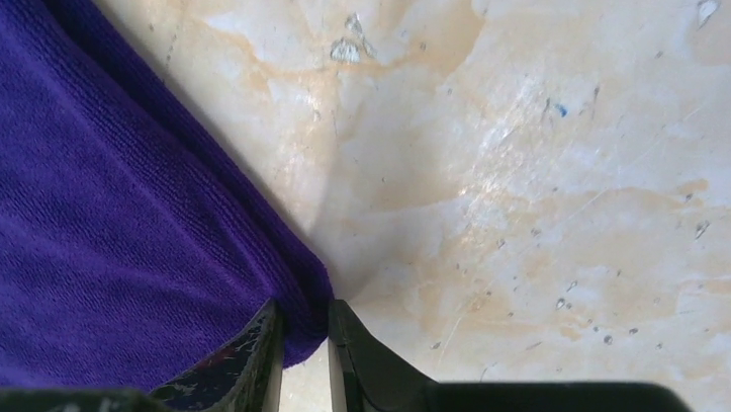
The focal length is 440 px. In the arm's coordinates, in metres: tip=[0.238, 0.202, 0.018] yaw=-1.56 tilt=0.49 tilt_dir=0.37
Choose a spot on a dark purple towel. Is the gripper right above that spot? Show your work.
Dark purple towel: at (94, 250)
Spot straight below the gripper: (308, 306)
Error right in the image ≈ -0.076 m
Error up in the image ≈ 0.016 m
Image right, in the arm's axes = (cos(yaw), sin(yaw)) = (cos(-1.56), sin(-1.56)) = (0.011, -1.000)
Image up, in the arm's axes = (-sin(yaw), cos(yaw)) = (1.000, 0.011)
Move = error right · image right + error up · image up = -0.076 · (0.011, -1.000) + 0.016 · (1.000, 0.011) = (0.015, 0.076) m
Goal = tip + move = (0.238, 0.202) + (0.015, 0.076) = (0.253, 0.278) m
Distance to move = √(0.015² + 0.076²) = 0.077 m
Lined up (within 0.02 m)? 0.077 ≥ 0.02, so no
